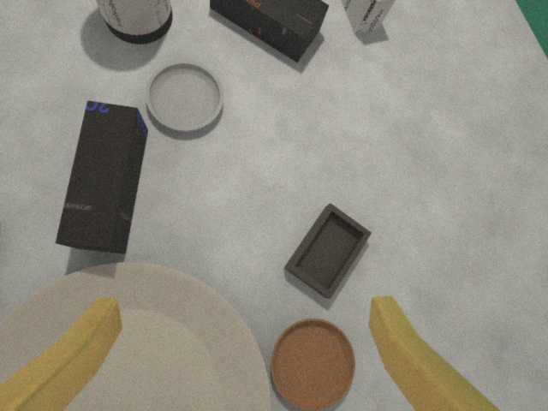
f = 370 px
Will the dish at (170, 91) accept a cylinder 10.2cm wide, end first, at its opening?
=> Nope.
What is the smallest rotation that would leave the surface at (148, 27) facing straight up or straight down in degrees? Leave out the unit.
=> 90
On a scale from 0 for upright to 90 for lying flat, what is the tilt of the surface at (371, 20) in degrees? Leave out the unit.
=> 0
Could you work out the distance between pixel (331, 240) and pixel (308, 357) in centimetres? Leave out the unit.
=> 10.9
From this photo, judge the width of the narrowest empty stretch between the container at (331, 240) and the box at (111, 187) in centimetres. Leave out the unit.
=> 14.5
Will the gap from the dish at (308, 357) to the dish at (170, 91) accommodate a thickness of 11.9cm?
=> Yep.
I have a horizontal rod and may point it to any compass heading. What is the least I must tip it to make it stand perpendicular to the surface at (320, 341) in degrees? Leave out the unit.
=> 90
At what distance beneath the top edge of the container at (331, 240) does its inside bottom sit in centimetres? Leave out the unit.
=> 1.2
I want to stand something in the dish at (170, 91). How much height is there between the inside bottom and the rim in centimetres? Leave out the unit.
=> 0.9
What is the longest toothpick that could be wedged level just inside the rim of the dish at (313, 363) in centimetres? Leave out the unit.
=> 7.2
